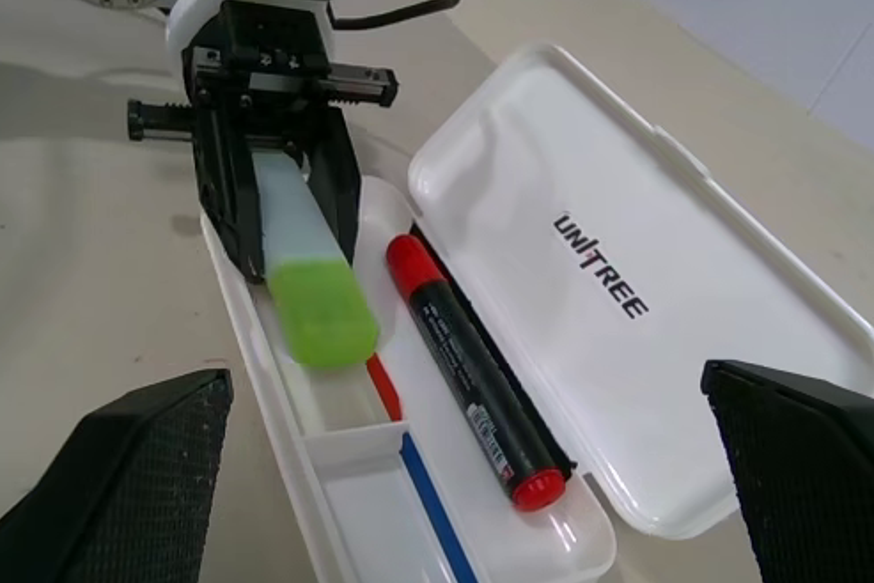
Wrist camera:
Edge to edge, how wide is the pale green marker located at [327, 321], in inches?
About 1.1 in.
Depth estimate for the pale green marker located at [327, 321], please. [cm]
Around 22.9 cm.
